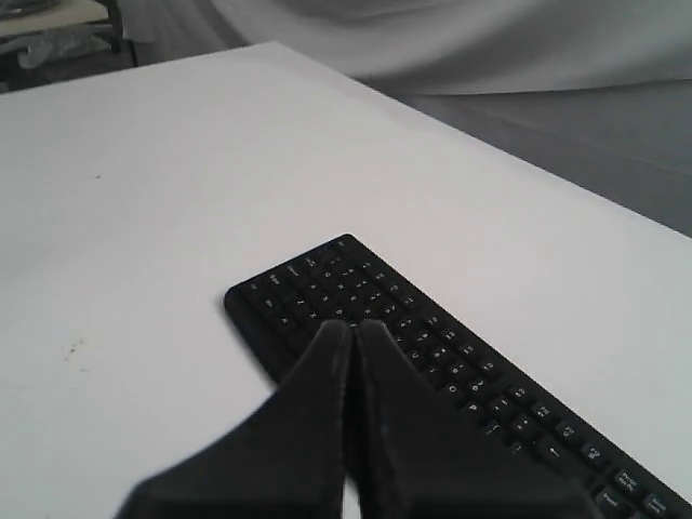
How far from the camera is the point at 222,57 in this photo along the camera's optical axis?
96.9 centimetres

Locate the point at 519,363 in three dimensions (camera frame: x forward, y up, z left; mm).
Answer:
(423, -100, -138)

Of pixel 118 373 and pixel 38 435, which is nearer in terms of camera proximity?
pixel 38 435

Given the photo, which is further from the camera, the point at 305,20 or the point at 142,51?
the point at 142,51

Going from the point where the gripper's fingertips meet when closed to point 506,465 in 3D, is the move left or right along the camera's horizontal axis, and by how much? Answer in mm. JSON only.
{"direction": "right", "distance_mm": 17}

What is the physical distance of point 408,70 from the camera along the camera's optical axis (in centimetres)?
115.1

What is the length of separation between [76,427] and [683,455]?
414mm

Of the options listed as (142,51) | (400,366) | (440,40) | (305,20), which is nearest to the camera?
(400,366)

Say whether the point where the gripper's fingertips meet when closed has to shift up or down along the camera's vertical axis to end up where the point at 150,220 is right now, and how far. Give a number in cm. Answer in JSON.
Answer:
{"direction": "up", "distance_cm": 5.2}

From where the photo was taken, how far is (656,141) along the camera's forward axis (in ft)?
2.85

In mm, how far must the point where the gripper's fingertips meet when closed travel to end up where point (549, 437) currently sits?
279

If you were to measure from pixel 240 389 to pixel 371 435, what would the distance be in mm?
344

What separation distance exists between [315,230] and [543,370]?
0.839 feet

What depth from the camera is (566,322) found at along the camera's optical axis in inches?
18.13

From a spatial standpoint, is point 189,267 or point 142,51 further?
point 142,51

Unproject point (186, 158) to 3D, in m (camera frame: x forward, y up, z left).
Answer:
(0.669, 0.099, 0.199)

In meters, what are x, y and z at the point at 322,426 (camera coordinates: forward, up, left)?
(0.072, -0.025, 0.003)

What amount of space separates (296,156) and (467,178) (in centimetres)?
21.6

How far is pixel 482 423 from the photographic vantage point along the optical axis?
357mm

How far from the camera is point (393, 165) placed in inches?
26.41

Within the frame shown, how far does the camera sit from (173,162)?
658 millimetres

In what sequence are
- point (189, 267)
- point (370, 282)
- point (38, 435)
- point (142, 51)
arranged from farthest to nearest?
point (142, 51) → point (189, 267) → point (370, 282) → point (38, 435)

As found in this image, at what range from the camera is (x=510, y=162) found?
0.69 m

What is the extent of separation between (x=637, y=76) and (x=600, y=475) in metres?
0.72

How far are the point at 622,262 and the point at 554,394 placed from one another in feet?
0.65

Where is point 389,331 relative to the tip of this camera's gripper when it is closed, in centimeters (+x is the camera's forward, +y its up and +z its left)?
(30.0, -4.0, -3.3)

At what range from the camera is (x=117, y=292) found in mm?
474
